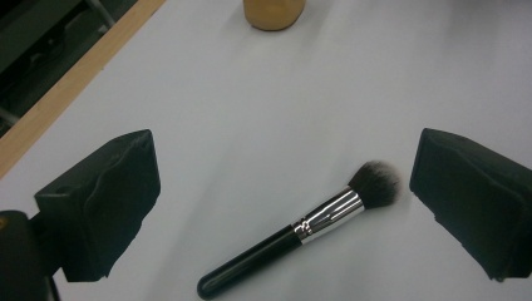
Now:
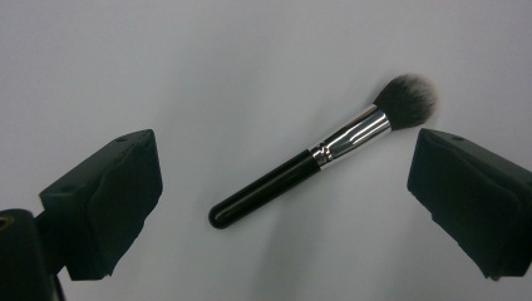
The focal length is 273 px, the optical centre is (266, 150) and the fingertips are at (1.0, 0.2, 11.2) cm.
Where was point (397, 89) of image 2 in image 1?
[364, 172]
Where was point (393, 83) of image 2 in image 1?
[362, 168]
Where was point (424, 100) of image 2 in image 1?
[388, 180]
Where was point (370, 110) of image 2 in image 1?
[344, 190]
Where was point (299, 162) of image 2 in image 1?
[280, 236]
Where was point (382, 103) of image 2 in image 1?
[354, 184]
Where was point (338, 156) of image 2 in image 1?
[317, 230]
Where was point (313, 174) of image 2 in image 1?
[294, 249]
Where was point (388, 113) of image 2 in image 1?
[360, 192]
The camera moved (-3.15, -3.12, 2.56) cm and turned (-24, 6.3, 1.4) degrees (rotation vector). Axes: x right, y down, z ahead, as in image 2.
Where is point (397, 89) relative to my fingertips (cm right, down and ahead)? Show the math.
Match in image 1: (364, 172)
Lens distortion: small
With the camera's turn undone = (364, 172) rotated by (24, -6.3, -1.4) degrees = (335, 53)
Parallax in x = 335 - 397 = -62 px
Pixels from centre = 335 - 266 = 69 px
Depth = (focal length * move right - pixels from centre * move ahead) / parallax = (273 * (-3.15) - 69 * 2.56) / (-62) = (-859.95 - 176.64) / (-62) = -1036.59 / (-62) = 16.7 cm
Right of the camera = (x - centre x) * depth / focal length = (397 - 266) * 16.7 / 273 = 8.0 cm
Down from the camera = (y - centre y) * depth / focal length = (89 - 150) * 16.7 / 273 = -3.7 cm
From the fingertips = (right, down, depth) - fingertips = (8.0, -3.7, 16.7) - (1.0, 0.2, 11.2) = (7.0, -3.9, 5.5) cm
Would the fingertips close on that exact spot? no
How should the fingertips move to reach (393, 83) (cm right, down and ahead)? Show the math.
Match in image 1: (362, 168)
Lens distortion: small
With the camera's turn undone = (362, 168) rotated by (24, -6.3, -1.4) degrees = (333, 49)
Parallax in x = 333 - 393 = -60 px
Pixels from centre = 333 - 266 = 67 px
Depth = (focal length * move right - pixels from centre * move ahead) / parallax = (273 * (-3.15) - 67 * 2.56) / (-60) = (-859.95 - 171.52) / (-60) = -1031.47 / (-60) = 17.2 cm
Right of the camera = (x - centre x) * depth / focal length = (393 - 266) * 17.2 / 273 = 8.0 cm
Down from the camera = (y - centre y) * depth / focal length = (83 - 150) * 17.2 / 273 = -4.2 cm
From the fingertips = (right, down, depth) - fingertips = (8.0, -4.2, 17.2) - (1.0, 0.2, 11.2) = (7.0, -4.4, 6.0) cm
Would the fingertips close on that exact spot? no
